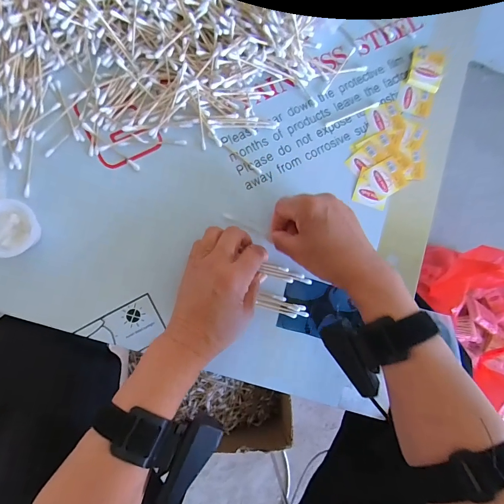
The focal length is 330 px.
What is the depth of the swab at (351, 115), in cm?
39.2
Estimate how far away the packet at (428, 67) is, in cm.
40.6
